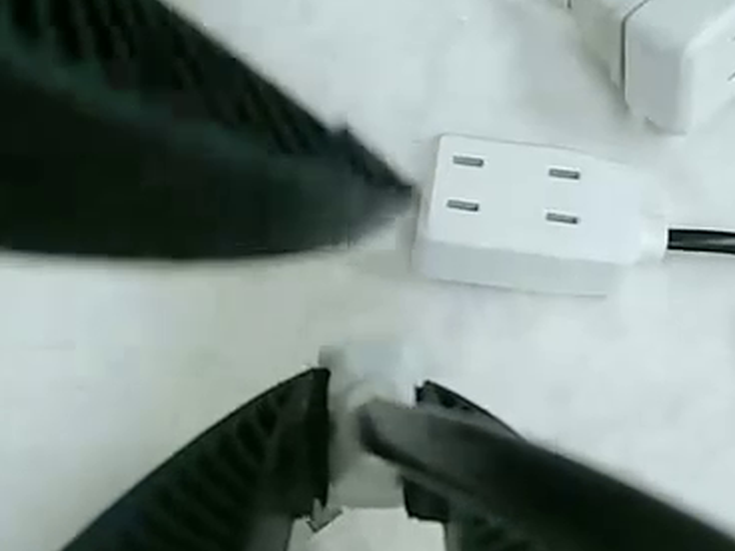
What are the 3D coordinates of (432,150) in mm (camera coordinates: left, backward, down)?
(-16, -224, -31)

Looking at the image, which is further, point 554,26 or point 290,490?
point 554,26

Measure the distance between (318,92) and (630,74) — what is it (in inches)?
3.11

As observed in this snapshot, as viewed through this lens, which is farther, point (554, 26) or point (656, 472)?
point (554, 26)

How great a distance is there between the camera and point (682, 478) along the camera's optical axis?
0.181 metres

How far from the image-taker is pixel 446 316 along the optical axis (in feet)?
0.663

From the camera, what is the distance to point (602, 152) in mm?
222

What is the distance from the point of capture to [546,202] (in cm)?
20.5

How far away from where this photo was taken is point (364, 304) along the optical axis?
205 mm

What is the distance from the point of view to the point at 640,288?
0.203 meters

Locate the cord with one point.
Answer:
(656, 544)

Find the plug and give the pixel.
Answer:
(360, 374)

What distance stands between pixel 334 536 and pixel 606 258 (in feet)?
0.280

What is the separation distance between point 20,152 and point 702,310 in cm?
16.7

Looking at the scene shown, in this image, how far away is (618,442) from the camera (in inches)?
7.30

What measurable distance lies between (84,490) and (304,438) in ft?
0.273

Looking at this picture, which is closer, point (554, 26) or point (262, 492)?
point (262, 492)

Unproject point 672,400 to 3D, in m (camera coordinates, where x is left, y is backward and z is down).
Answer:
(-0.065, -0.189, 0.027)

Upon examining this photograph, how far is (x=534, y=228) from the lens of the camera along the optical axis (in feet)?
0.665
